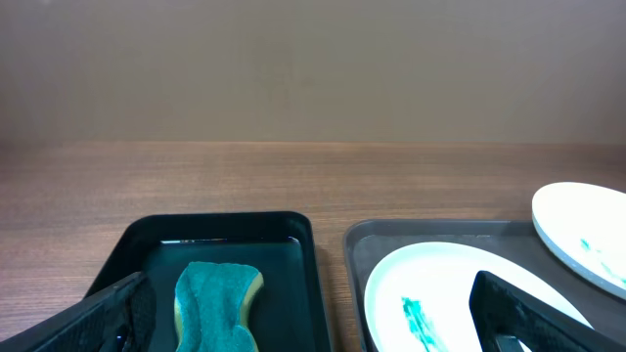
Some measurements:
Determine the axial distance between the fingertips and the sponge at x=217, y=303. 11.1 cm forward.
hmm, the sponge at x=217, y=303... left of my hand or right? My answer: left.
